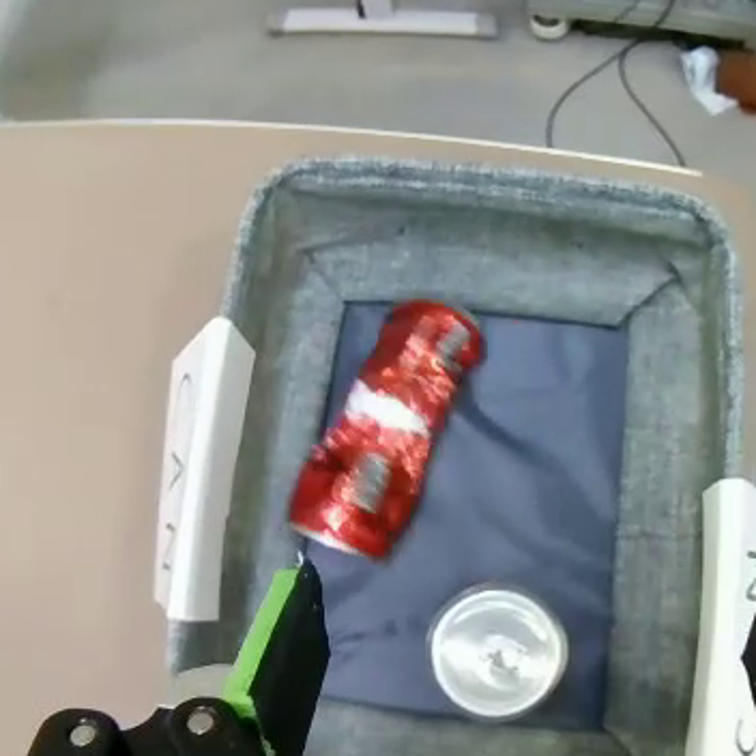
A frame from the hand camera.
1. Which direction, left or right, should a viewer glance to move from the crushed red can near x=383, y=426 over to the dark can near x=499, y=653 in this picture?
right
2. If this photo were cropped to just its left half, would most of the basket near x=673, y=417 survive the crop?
no
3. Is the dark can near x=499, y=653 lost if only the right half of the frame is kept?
no
